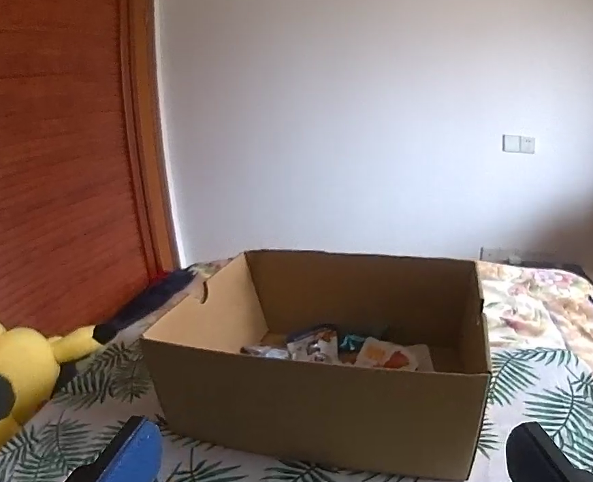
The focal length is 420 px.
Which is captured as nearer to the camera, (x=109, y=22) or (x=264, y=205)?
(x=109, y=22)

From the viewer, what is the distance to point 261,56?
6.803ft

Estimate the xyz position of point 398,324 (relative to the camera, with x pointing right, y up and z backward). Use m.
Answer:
(0.130, -0.105, -0.517)

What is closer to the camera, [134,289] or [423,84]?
[134,289]

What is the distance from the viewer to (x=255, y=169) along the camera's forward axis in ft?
7.484

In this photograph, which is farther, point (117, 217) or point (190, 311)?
point (117, 217)

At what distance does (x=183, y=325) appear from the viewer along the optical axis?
1.387 ft

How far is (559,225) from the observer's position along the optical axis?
1.879 meters

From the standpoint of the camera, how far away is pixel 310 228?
2.298 metres

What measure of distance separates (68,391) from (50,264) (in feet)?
2.080

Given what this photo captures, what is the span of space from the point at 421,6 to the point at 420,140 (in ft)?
2.298

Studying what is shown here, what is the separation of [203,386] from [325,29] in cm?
201.2

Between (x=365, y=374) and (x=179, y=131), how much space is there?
229.5cm

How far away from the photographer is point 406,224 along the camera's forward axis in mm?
2141

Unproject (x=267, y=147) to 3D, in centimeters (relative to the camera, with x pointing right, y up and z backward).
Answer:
(-15.7, 50.5, -222.1)

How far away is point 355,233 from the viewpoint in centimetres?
223.4

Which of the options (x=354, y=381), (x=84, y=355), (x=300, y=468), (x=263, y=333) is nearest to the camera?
(x=354, y=381)

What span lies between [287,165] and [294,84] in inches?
17.05

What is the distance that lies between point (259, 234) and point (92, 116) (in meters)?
1.378

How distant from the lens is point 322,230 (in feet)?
7.484

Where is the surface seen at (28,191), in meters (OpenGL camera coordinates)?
(-0.685, 0.149, -0.912)

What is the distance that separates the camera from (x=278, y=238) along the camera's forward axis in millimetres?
2372

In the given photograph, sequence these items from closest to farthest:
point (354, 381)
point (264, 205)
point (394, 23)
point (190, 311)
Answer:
point (354, 381) → point (190, 311) → point (394, 23) → point (264, 205)
